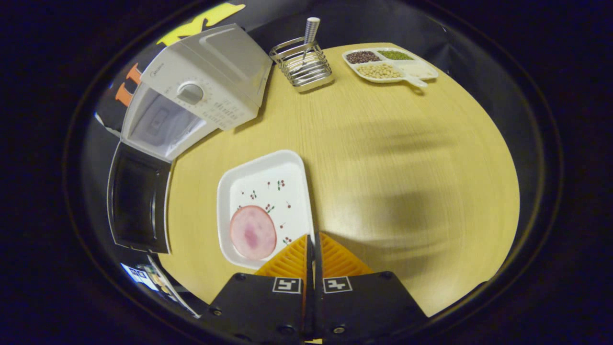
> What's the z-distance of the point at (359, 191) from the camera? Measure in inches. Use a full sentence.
Along the camera's viewing axis, the point at (359, 191) is 5.6 in out.
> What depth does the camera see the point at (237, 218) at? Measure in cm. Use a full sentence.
The camera is separated from the point at (237, 218) by 18.2 cm.
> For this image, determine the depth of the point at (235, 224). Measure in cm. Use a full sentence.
From the viewpoint of this photo, the point at (235, 224) is 18.0 cm away.
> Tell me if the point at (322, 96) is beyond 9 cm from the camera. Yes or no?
Yes
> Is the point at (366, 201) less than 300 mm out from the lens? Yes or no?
Yes
